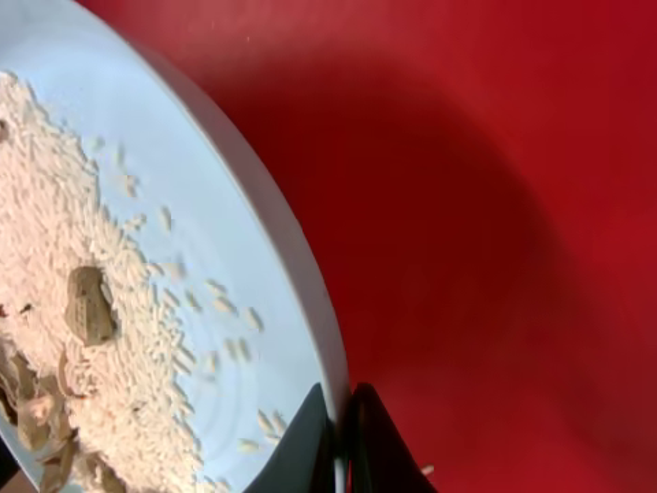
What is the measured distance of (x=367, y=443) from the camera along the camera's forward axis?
6.6cm

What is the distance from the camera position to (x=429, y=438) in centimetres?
17.5

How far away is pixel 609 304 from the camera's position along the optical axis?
13.8 centimetres

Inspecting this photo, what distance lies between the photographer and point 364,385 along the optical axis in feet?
0.294

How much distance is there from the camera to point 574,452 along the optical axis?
15.5 centimetres

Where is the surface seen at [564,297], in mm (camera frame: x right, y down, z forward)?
(78, 17, 142)

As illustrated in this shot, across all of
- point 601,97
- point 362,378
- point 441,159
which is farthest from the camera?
point 362,378

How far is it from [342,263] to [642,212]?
3.87 inches

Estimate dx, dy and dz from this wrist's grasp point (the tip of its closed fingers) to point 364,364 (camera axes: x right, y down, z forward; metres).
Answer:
(0.011, 0.013, 0.081)

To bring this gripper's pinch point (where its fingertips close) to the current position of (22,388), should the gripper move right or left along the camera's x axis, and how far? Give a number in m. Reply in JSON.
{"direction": "left", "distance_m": 0.104}

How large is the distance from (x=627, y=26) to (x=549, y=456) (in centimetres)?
14.4

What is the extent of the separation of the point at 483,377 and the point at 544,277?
4.4 centimetres

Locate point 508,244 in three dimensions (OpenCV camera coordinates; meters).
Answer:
(0.059, -0.001, 0.144)

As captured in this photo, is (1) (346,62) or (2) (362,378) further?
(2) (362,378)

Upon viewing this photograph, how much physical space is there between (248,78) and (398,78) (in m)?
0.056

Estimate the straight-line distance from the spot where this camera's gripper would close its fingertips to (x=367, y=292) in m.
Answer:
0.075

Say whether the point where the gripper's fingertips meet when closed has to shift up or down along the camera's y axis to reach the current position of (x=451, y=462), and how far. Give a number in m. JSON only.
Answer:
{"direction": "down", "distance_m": 0.052}

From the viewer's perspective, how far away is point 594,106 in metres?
0.124

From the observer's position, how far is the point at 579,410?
0.150 meters

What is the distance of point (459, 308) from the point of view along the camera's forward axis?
0.512ft

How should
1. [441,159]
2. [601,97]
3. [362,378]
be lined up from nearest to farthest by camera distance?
[601,97] → [441,159] → [362,378]

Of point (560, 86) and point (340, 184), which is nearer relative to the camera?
point (560, 86)

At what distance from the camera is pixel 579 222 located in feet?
0.441

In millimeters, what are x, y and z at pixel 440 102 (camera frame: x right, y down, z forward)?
(36, -46, 140)

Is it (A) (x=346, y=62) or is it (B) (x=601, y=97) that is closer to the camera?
(B) (x=601, y=97)

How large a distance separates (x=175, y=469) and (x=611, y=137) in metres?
0.161
